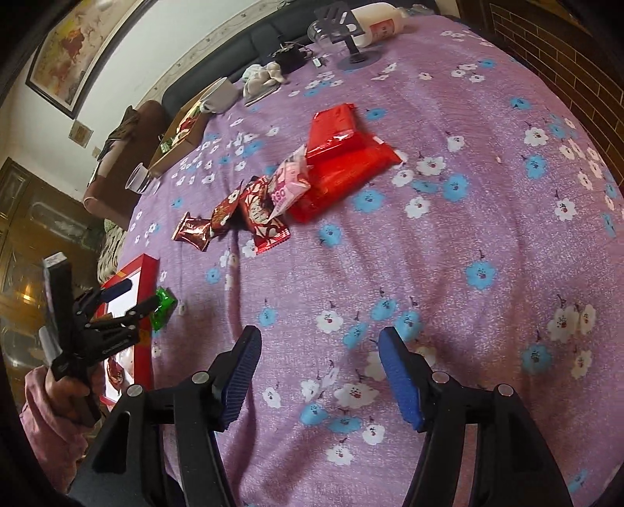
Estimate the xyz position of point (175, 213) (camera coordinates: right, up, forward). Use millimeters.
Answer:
(-247, 95, 355)

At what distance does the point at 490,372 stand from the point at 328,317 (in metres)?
0.125

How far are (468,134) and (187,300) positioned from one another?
361 millimetres

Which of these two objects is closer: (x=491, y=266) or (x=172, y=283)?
(x=491, y=266)

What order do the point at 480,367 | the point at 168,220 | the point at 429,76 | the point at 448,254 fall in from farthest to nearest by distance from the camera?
the point at 168,220 → the point at 429,76 → the point at 448,254 → the point at 480,367

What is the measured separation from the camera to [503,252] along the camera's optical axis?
0.130m

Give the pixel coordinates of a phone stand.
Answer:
[351,35]

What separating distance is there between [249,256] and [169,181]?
36.7 cm

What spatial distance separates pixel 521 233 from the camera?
0.124 meters

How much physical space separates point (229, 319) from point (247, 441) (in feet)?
0.401

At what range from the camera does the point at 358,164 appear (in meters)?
0.199

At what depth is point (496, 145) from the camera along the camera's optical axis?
0.146 m

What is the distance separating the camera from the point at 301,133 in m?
0.275

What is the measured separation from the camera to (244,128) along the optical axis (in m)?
0.333

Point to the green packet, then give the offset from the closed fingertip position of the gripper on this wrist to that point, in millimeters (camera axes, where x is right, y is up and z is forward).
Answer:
(163, 307), offset (-209, -16, 143)

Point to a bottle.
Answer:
(374, 19)

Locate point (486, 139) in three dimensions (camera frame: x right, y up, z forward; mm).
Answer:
(151, 116, 152)

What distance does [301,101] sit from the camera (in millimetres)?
307

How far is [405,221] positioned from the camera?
0.176m

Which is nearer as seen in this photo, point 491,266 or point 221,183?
point 491,266
